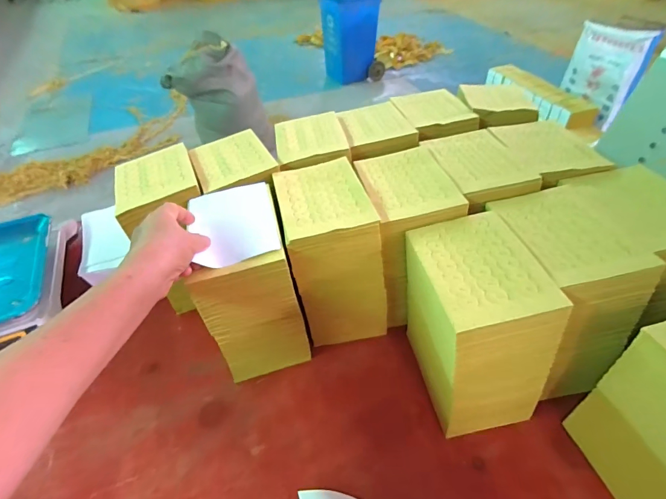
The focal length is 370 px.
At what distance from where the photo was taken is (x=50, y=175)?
232.0cm

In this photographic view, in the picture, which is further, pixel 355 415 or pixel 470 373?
pixel 355 415

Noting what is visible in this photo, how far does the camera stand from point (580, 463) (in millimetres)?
449

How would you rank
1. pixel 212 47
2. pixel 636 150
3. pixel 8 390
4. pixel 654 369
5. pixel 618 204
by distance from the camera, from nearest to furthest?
pixel 8 390, pixel 654 369, pixel 618 204, pixel 636 150, pixel 212 47

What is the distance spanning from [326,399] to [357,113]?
50.0 centimetres

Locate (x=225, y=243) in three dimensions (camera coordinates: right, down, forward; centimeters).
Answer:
(-13.2, -0.7, 45.2)

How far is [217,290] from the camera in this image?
0.428 metres

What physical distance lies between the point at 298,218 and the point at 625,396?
405 millimetres

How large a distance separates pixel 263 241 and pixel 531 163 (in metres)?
0.392

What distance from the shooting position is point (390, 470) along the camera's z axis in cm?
45.0

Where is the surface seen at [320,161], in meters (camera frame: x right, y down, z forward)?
(-0.019, -0.134, 0.558)

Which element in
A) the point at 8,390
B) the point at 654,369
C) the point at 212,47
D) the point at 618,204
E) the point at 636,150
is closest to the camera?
the point at 8,390

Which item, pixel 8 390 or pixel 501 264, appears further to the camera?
pixel 501 264

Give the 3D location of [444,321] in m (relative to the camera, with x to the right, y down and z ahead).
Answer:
(0.116, 0.075, 0.382)

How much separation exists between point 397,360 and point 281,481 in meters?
0.219

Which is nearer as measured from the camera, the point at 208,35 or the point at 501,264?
the point at 501,264

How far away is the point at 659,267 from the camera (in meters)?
0.373

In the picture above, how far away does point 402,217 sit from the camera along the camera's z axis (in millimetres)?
466

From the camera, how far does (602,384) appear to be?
398mm

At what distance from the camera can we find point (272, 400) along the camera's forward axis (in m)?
0.515

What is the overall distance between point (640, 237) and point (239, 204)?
482 millimetres

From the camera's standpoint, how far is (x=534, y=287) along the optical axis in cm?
36.9

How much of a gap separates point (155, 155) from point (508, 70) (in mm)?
2493
